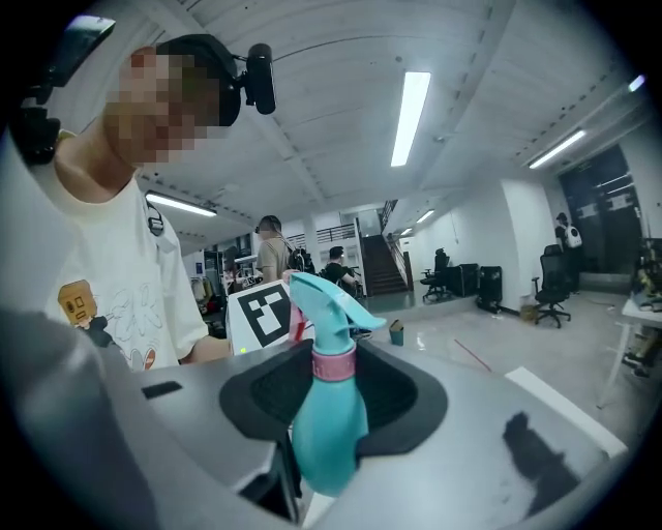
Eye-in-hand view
(1) Can you tell if the spot at pixel (458, 280) is more than 5 m away from the camera?
Solution: no
(2) At what distance from the camera does the spot at pixel (265, 211) appear?
Solution: 3.43 m
(3) Taking the spot at pixel (210, 166) as the reference, how far behind it is the spot at pixel (374, 175) in depth?
Solution: 1.01 m
